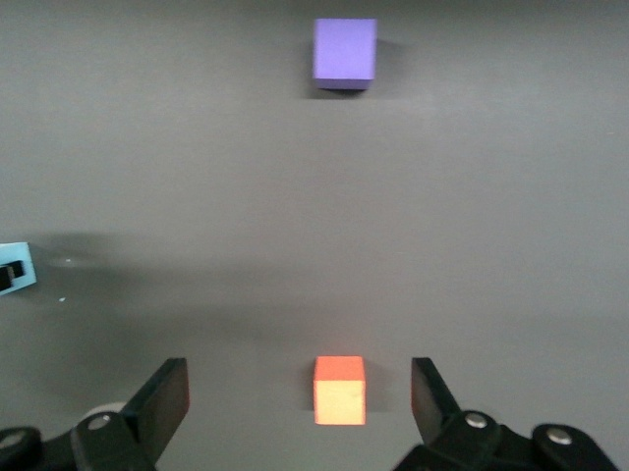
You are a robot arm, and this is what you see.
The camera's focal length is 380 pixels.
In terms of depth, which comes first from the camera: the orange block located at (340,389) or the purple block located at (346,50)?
The purple block is nearer.
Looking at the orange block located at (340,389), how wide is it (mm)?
I'd say 66 mm.
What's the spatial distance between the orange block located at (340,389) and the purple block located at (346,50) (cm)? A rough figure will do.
roughly 39 cm
